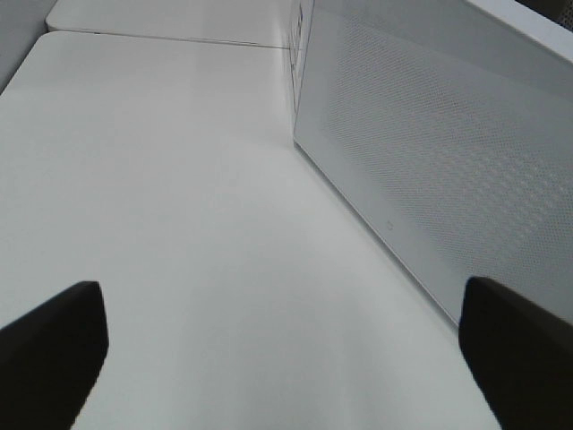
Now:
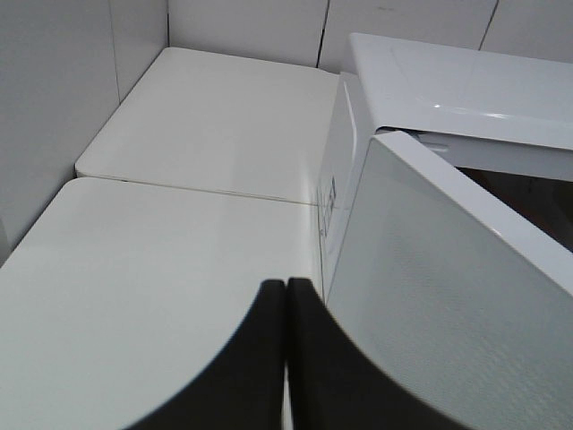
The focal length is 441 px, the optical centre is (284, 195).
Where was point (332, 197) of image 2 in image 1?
[300, 22]
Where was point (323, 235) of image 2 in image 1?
[294, 66]
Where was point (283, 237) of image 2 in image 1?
[257, 76]
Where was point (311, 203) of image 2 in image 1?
[283, 47]
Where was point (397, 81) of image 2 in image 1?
out of view
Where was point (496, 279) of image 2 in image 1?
[429, 23]
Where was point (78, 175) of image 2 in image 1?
[50, 29]
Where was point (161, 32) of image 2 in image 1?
out of view
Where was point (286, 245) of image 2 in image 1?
[260, 82]
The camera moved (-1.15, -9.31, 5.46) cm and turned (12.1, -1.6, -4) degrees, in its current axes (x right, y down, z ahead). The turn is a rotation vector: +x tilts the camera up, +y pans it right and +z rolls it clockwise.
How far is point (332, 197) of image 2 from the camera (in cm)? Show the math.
Same point in image 1: (300, 22)
Lens distortion: small
Without the rotation = (300, 22) rotated by (-12.1, 1.6, 4) degrees = (319, 124)
Shift in y = 124 - 197 = -73 px
Pixels from centre = 124 - 195 = -71 px
Depth = (focal length * move down - pixels from centre * move ahead) / shift = (441 * (-9.31) - (-71) * 5.46) / (-73) = (-4105.71 - (-387.66)) / (-73) = -3718.05 / (-73) = 50.9 cm
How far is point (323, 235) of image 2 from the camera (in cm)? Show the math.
Same point in image 1: (294, 66)
Lens distortion: small
Without the rotation = (294, 66) rotated by (-12.1, 1.6, 4) degrees = (311, 164)
Shift in y = 164 - 235 = -71 px
Pixels from centre = 164 - 195 = -31 px
Depth = (focal length * move down - pixels from centre * move ahead) / shift = (441 * (-9.31) - (-31) * 5.46) / (-71) = (-4105.71 - (-169.26)) / (-71) = -3936.45 / (-71) = 55.4 cm
